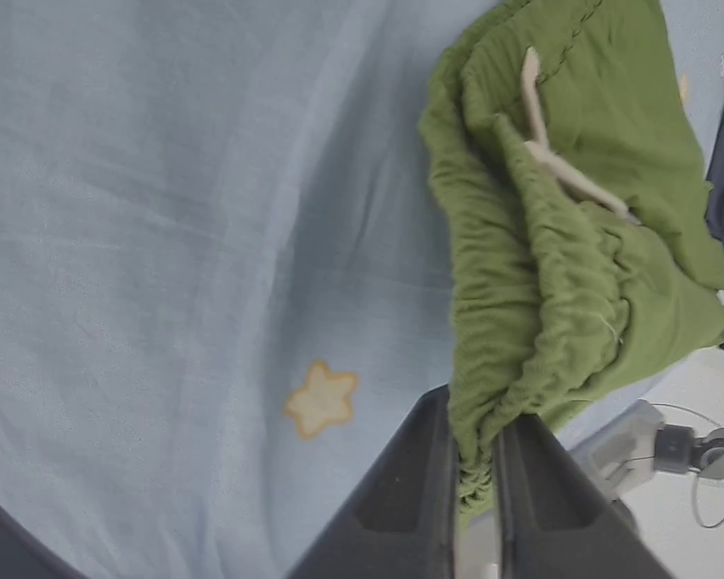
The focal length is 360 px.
Operator: Need to know how much deeper pixel [265, 500] is than pixel [349, 50].
A) 57 mm
B) 103 mm
Robot: A) 57 mm
Operator: Which is closest to the camera between pixel [599, 152] and pixel [246, 122]?
A) pixel [246, 122]
B) pixel [599, 152]
Robot: A) pixel [246, 122]
Operator: Pixel [246, 122] and pixel [349, 50]: distance?
A) 24 mm
B) 41 mm
Robot: B) 41 mm
